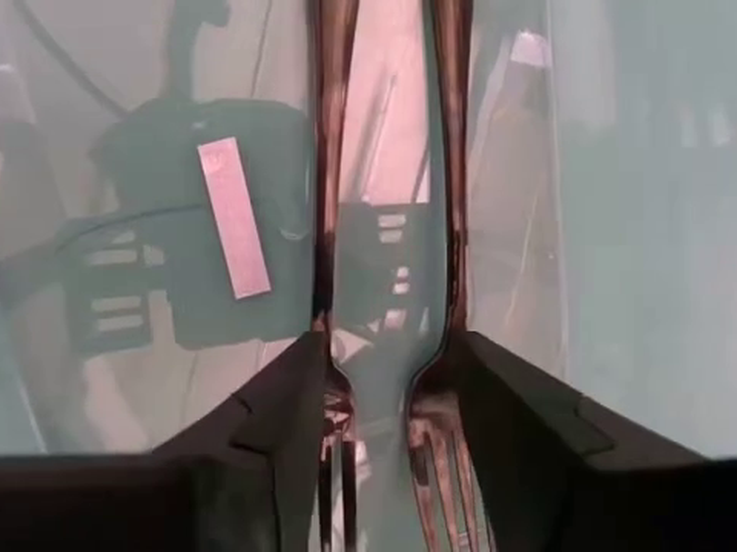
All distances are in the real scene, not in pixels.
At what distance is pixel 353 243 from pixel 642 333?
3.88 inches

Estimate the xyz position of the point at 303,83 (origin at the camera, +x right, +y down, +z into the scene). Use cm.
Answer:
(-1.6, -4.7, 12.1)

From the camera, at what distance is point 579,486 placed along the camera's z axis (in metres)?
0.062

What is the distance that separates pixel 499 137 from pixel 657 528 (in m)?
0.107

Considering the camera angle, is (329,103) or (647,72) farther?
(647,72)

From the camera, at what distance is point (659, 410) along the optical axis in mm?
170

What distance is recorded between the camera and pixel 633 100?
144 millimetres

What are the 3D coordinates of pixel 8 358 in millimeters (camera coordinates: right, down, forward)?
(-88, 20, 118)

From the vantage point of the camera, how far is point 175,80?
4.50 inches

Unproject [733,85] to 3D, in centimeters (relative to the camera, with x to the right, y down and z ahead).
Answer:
(10.7, -5.6, 15.1)

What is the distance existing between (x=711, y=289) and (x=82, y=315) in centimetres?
18.6

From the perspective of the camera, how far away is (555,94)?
0.138 metres

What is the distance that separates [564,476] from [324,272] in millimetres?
80

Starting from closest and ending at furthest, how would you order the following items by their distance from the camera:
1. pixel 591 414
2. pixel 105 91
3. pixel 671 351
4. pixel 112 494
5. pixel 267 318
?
pixel 112 494
pixel 591 414
pixel 105 91
pixel 267 318
pixel 671 351

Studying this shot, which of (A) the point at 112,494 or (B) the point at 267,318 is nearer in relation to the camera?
(A) the point at 112,494

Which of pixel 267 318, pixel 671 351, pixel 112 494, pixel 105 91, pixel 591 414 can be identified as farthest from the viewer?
pixel 671 351

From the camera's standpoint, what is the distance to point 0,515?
3.5 cm

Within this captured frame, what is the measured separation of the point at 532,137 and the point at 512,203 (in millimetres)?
19

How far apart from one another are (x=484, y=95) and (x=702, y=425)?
0.449 ft

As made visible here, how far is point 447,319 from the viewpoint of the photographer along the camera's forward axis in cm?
14.2

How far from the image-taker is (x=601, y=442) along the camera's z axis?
6.2cm

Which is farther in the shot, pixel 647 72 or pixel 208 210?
pixel 647 72

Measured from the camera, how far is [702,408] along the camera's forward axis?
174 mm
